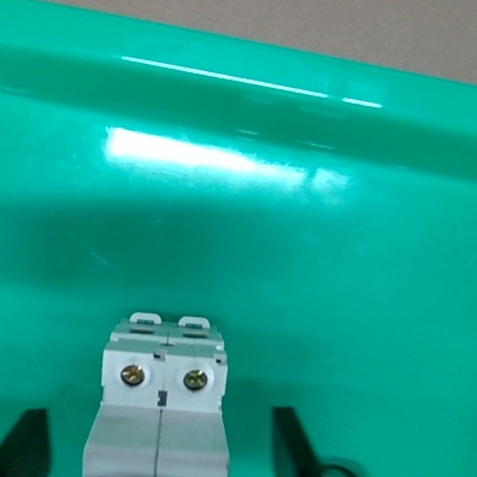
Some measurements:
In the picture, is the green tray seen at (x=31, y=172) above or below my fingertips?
above
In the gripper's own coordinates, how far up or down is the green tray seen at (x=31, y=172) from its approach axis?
up by 0.088 m
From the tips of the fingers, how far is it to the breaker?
0.047 m
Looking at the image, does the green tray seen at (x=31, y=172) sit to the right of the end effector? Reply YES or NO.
NO
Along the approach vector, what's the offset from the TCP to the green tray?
0.012 m
